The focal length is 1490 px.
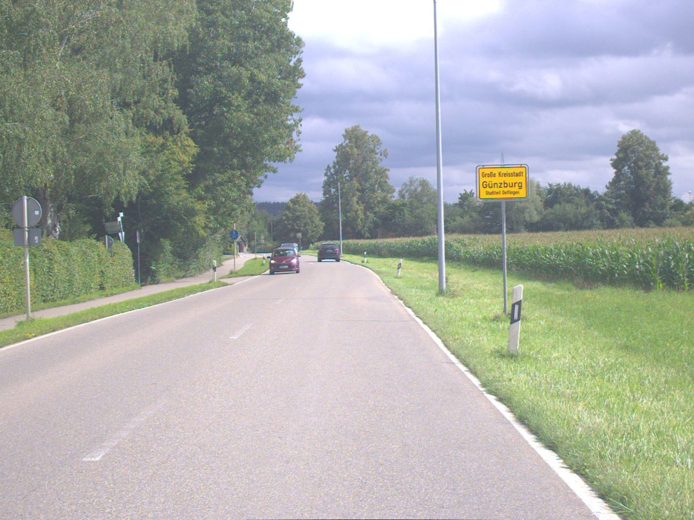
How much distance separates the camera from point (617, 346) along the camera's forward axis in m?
21.4

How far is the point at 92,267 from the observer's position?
58282mm

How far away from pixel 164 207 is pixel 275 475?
71388 mm

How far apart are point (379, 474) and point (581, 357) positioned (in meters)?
10.4

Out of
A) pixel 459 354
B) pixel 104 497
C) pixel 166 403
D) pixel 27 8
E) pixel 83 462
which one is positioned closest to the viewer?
pixel 104 497

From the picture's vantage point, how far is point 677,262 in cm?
4490

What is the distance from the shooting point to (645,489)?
8.58 m

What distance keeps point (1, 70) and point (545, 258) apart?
3568cm

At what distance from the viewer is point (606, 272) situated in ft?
174

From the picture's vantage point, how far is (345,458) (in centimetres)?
1029

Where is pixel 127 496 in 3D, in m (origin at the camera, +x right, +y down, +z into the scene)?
(-1.29, 1.38, 8.72)

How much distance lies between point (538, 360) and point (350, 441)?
7268mm

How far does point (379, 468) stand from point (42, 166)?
131 ft

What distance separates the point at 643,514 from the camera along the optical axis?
8011mm

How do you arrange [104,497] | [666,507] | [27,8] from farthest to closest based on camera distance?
[27,8] → [104,497] → [666,507]

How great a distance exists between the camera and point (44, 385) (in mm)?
15489

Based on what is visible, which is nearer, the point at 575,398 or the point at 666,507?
the point at 666,507

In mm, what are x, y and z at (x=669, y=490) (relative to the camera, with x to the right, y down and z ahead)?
(1889, 1343, 8705)

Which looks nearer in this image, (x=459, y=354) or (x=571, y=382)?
(x=571, y=382)

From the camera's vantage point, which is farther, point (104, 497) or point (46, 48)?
point (46, 48)

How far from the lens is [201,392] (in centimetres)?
1455

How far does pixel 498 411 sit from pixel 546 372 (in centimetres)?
349

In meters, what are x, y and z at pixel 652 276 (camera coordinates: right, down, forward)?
(9.46, 0.50, 45.95)
